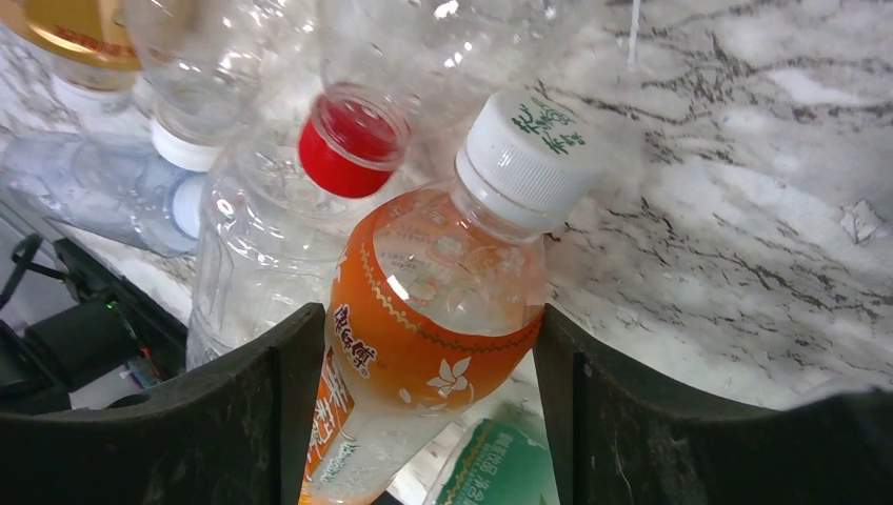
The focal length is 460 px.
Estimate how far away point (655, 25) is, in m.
0.12
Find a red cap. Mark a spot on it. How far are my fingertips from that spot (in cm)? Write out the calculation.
Where the fingertips would meet: at (428, 312), depth ≈ 14.9 cm
Red cap: at (352, 144), depth ≈ 13.6 cm
Forward = object depth − fingertip depth = 13.6 − 14.9 = -1.3 cm
Right of the fingertips ≈ -2.2 cm
Down from the fingertips ≈ -5.1 cm
Distance = √(forward² + right² + down²) = √((-1.3)² + (-2.2)² + (-5.1)²) = 5.7 cm
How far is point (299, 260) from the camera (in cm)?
24.3
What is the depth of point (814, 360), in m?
0.13
